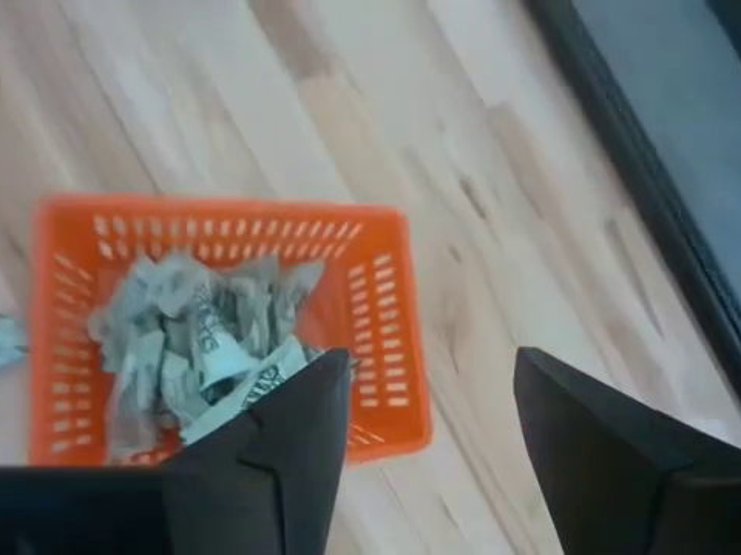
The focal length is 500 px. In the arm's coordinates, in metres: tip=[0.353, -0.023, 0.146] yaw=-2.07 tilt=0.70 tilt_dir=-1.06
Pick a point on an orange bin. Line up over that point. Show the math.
Orange bin: pixel (98, 228)
Going straight down, the gripper lands at: (273, 383)
Error right in the picture ≈ -0.084 m
Error up in the picture ≈ 0.061 m
Picture right, in the arm's axes = (cos(yaw), sin(yaw)) = (cos(-2.07), sin(-2.07)) = (-0.479, -0.878)
Picture up, in the arm's axes = (-sin(yaw), cos(yaw)) = (0.878, -0.479)
Move = error right × picture right + error up × picture up = -0.084 × (-0.479, -0.878) + 0.061 × (0.878, -0.479) = (0.094, 0.045) m
New position = tip + move = (0.353, -0.023) + (0.094, 0.045) = (0.447, 0.022) m
Distance to move = √(0.094² + 0.045²) = 0.104 m
Lined up already (within 0.02 m)? 0.104 ≥ 0.02, so no
